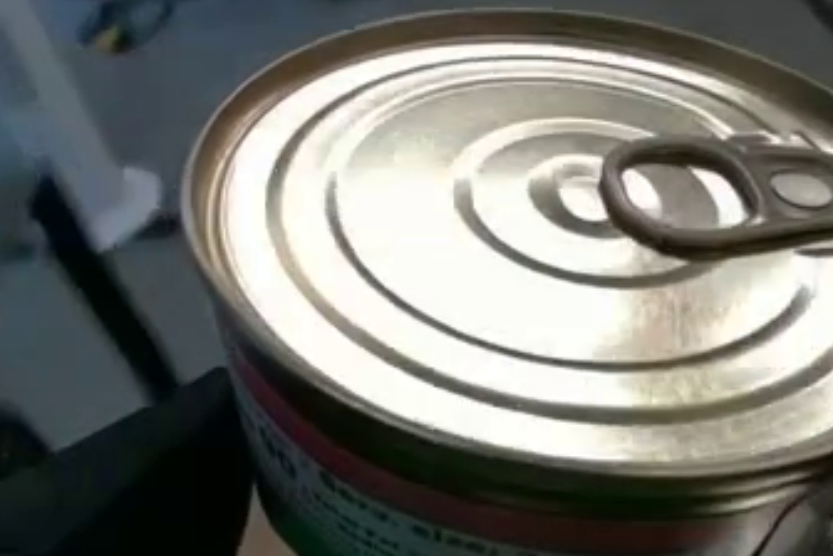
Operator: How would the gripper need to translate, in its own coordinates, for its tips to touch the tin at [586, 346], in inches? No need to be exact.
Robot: 0 inches to the right, 1 inch up, 1 inch back.
